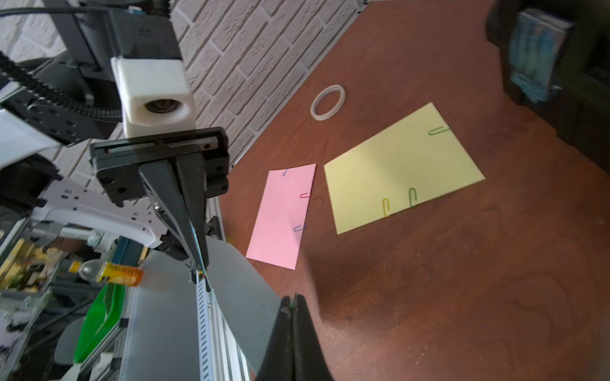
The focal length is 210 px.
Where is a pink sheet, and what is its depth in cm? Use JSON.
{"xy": [283, 215], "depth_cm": 47.0}
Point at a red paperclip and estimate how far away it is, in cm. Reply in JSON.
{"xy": [302, 196], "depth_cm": 45.7}
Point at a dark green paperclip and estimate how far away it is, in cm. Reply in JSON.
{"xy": [412, 197], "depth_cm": 31.4}
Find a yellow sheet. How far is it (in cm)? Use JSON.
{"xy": [402, 169], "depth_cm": 34.0}
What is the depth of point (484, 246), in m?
0.243
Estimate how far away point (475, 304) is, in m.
0.229
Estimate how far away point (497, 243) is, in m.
0.236
